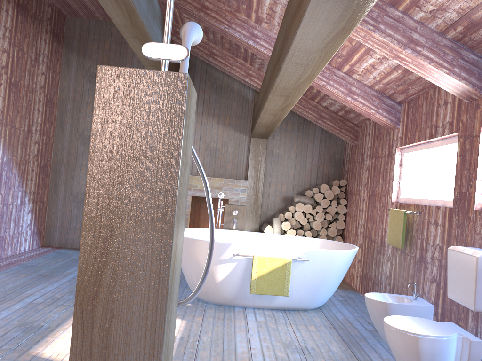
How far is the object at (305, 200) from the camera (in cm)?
628.3
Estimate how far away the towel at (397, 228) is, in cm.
404.9
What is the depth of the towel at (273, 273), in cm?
389.1
